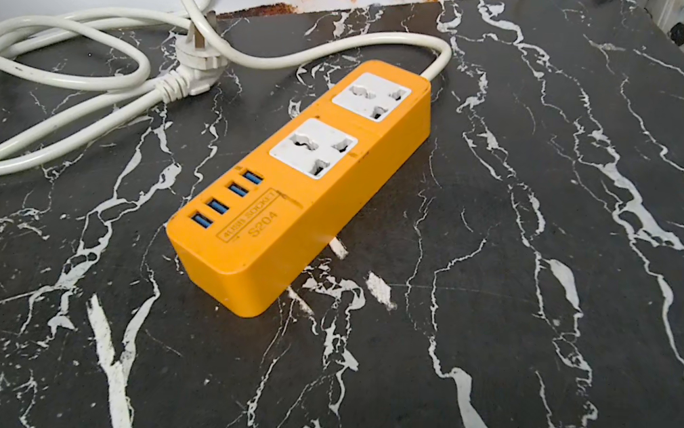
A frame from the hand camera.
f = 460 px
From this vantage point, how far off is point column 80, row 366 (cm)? 21 centimetres.
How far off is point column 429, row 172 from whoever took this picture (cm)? 26 centimetres.
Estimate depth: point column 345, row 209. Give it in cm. 23 centimetres.
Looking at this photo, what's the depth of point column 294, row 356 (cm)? 20 centimetres.
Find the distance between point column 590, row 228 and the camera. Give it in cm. 22 centimetres.
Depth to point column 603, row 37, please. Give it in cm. 34 centimetres.
